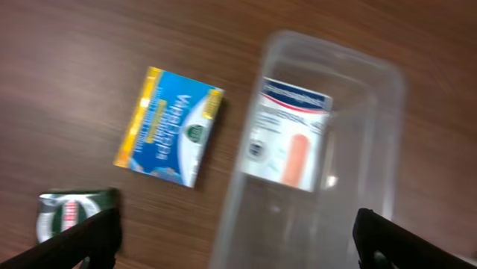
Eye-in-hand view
Question: Should a person facing the camera turn right to look at the lozenge box at (161, 149)?
[A] yes
[B] no
Answer: A

Question: Laying a cloth over one half of the frame, left or right, which half leaves the lozenge box at (161, 149) uncovered?
[A] left
[B] right
Answer: B

